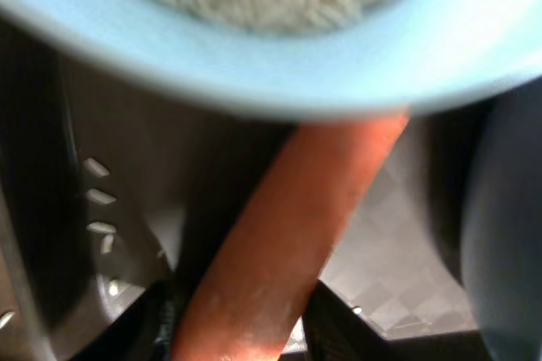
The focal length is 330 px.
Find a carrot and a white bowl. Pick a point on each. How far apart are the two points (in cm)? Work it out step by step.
Carrot: pixel (258, 284), depth ≈ 7.7 cm
White bowl: pixel (382, 56), depth ≈ 8.0 cm
Gap across the image ≈ 6.3 cm
Depth gap = 8.0 − 7.7 = 0.3 cm
Distance = √(gap across the image² + depth gap²) = √(6.3² + 0.3²) = 6.3 cm
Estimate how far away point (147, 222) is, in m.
0.089
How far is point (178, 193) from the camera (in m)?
0.087
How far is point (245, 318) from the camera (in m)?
0.078
